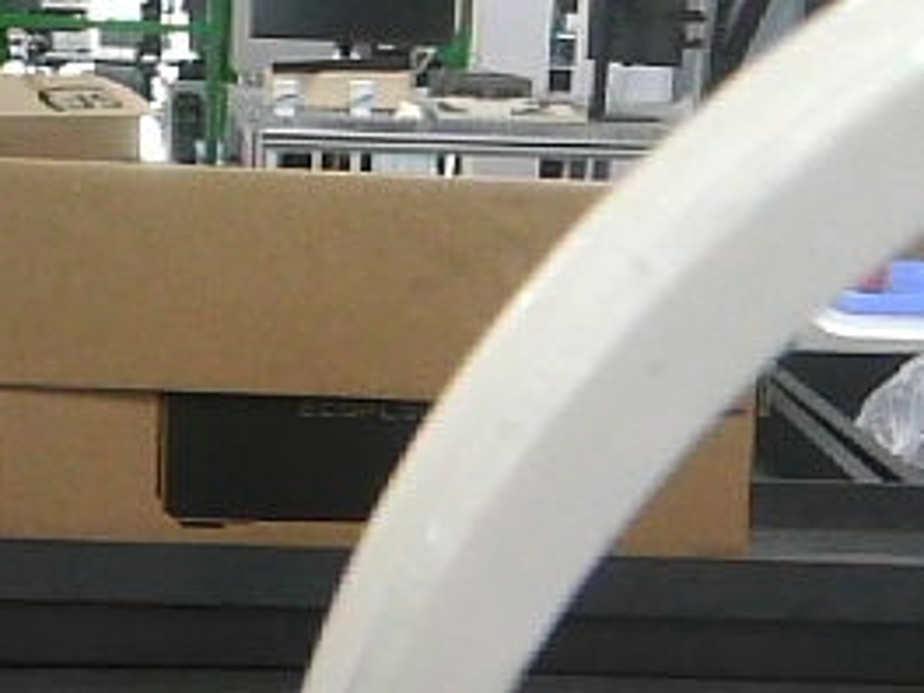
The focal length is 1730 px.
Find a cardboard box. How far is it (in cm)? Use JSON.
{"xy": [204, 351], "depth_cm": 99.6}
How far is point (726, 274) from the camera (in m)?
0.078
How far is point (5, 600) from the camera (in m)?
0.997
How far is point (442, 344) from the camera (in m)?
1.001
